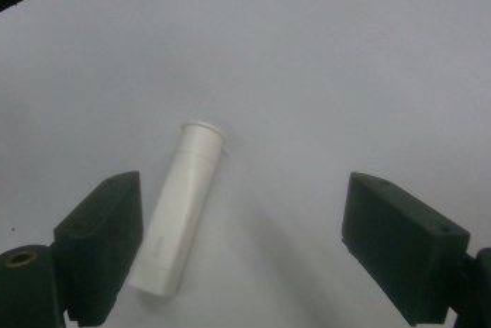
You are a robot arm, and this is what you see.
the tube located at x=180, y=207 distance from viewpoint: 15 cm.
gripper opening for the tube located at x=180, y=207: 2 cm.
